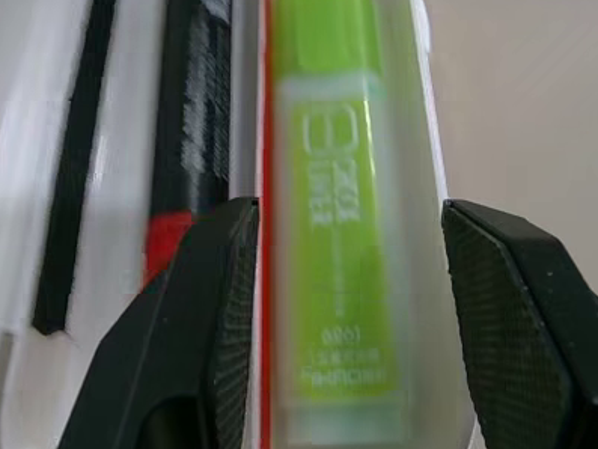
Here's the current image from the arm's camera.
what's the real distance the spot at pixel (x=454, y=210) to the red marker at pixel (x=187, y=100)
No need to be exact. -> 6 cm
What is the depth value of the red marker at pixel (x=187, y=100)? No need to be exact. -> 13 cm
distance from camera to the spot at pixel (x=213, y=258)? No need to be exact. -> 9 cm
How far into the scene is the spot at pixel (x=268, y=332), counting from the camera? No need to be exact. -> 12 cm
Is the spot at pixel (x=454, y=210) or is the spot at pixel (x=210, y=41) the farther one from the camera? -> the spot at pixel (x=210, y=41)
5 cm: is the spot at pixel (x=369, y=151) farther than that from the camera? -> yes
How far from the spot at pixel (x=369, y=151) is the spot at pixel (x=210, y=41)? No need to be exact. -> 5 cm
